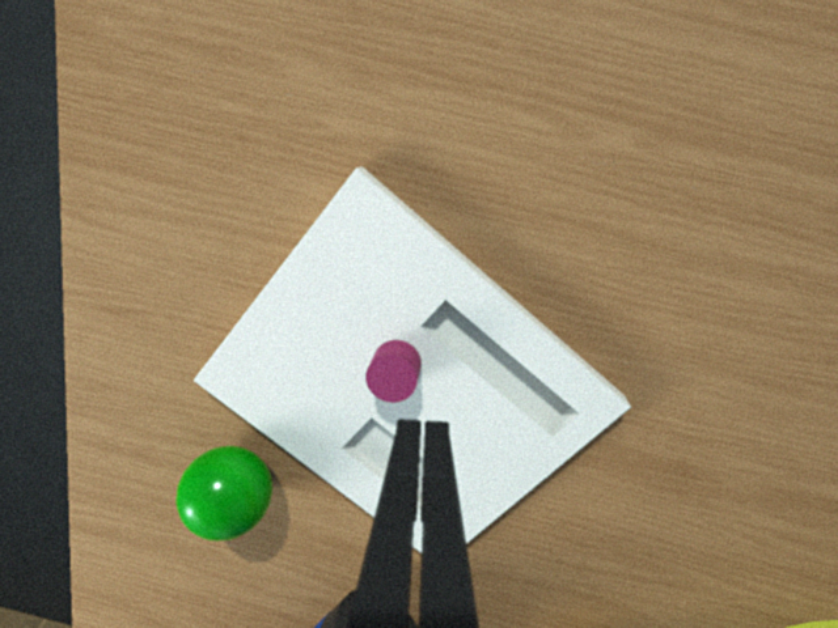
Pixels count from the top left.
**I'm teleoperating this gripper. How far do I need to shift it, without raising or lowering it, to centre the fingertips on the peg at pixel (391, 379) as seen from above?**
0.7 inches

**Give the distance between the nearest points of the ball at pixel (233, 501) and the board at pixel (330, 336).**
0.4 inches

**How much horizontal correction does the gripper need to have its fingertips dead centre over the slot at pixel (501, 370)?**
1.0 inches

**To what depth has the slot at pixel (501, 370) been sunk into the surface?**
0.4 inches

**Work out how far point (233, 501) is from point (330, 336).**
3.1 inches

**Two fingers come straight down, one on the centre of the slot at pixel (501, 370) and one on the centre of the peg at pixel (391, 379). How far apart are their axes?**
1.6 inches

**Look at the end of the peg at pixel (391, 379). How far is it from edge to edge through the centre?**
0.8 inches

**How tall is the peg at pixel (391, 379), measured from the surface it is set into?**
0.6 inches

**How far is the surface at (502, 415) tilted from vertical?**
90°

